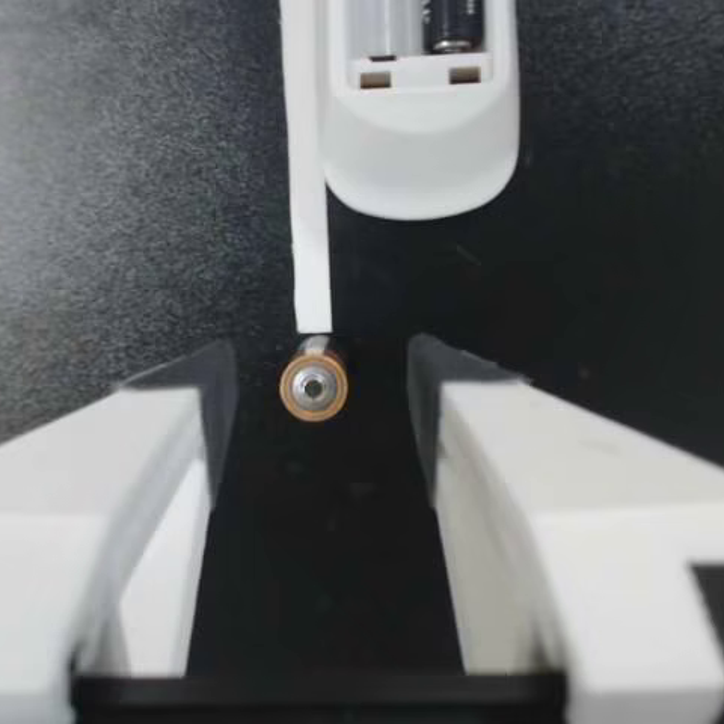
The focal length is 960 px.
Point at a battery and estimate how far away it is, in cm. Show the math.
Location: (454, 26)
Edges: (424, 27), (483, 27)
Span in pixels = 483 − 424 = 59 px
Real span ≈ 1.3 cm
Distance from the camera = focal length × real span ÷ span in pixels = 960 × 1.3 ÷ 59 = 21.2 cm
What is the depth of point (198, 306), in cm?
24.5
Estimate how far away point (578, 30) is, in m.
0.233
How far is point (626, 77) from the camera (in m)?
0.234
